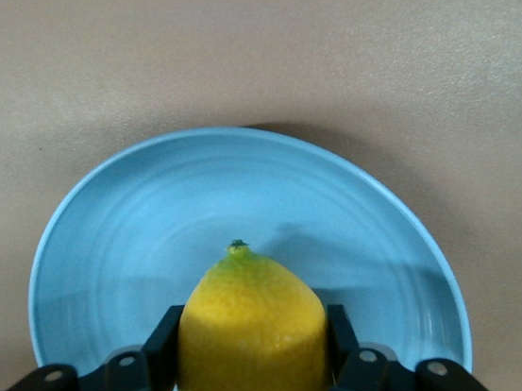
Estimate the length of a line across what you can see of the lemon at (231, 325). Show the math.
Real size ≈ 5.1 cm
Edges: (179, 325), (326, 325)
Size in pixels = 326 − 179 = 147 px
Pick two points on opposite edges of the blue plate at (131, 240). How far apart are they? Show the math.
Real size ≈ 17.6 cm
Edges: (36, 252), (438, 247)
Size in pixels = √((438 − 36)² + (252 − 247)²) = 402 px
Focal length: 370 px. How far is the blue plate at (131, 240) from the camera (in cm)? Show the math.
Depth = focal length × real size / size in pixels = 370 × 17.6 / 402 = 16.2 cm
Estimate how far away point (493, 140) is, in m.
0.150
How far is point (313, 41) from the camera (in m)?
0.154
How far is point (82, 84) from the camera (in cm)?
17.6
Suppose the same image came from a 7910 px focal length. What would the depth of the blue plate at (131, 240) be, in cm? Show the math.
Depth = focal length × real size / size in pixels = 7910 × 17.6 / 402 = 346.3 cm
